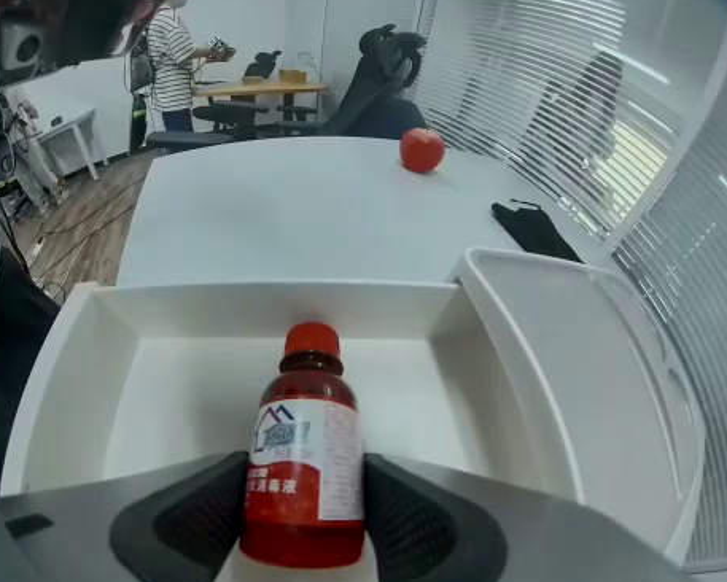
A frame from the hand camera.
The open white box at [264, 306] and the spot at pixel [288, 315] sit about 0.6 in from each other.
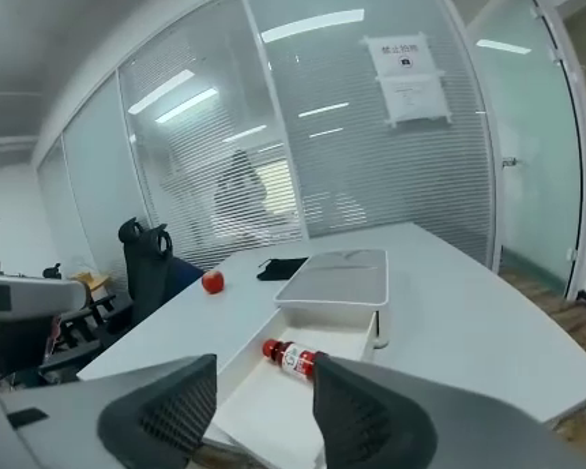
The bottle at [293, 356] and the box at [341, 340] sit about 4.1 in from each other.
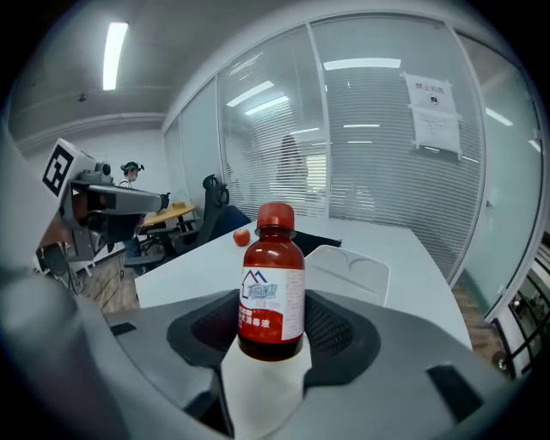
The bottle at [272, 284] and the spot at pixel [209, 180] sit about 56.6 in from each other.
